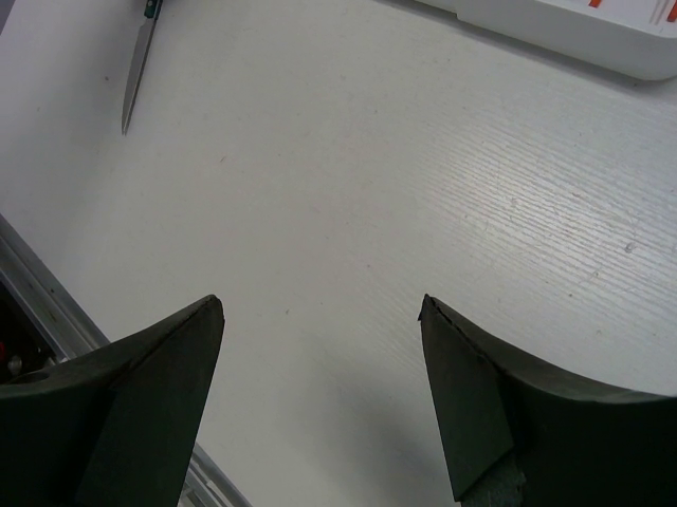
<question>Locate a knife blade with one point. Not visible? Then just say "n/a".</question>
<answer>x=135, y=66</answer>
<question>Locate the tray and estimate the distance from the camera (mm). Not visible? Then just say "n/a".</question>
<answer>x=571, y=25, 219 mm</answer>
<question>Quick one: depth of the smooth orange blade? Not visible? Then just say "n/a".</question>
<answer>n/a</answer>
